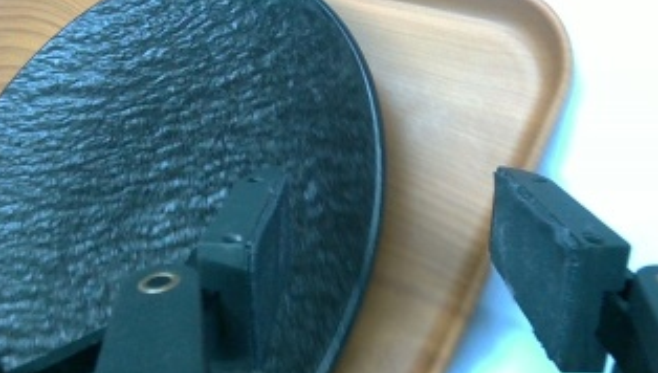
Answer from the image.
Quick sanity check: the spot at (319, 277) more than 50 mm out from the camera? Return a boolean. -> True
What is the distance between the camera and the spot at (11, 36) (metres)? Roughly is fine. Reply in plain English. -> The spot at (11, 36) lies at roughly 0.29 m from the camera.
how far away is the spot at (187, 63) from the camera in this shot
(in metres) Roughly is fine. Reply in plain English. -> From the viewpoint of this photo, the spot at (187, 63) is 0.19 m away.
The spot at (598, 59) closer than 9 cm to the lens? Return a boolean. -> False
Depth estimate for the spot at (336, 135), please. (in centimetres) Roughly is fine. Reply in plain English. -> The spot at (336, 135) lies at roughly 14 cm from the camera.
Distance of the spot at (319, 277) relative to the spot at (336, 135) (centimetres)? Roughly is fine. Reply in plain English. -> The segment joining the spot at (336, 135) and the spot at (319, 277) has a length of 4 cm.
